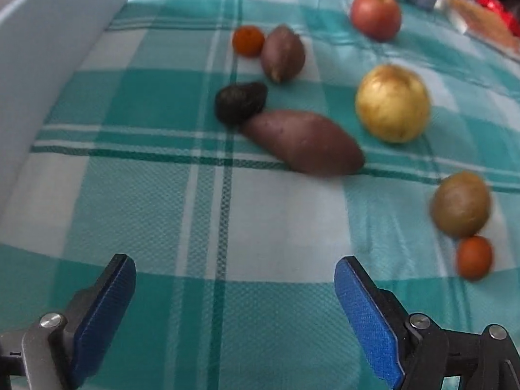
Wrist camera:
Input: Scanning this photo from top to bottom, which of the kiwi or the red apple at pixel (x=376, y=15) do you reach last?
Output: the kiwi
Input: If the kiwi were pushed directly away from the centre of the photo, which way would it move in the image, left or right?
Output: right
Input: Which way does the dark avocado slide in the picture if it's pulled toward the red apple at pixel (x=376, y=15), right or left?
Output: right
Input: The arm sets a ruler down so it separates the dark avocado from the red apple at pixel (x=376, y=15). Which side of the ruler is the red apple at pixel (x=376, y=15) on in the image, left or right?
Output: right
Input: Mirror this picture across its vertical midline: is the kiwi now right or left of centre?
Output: left
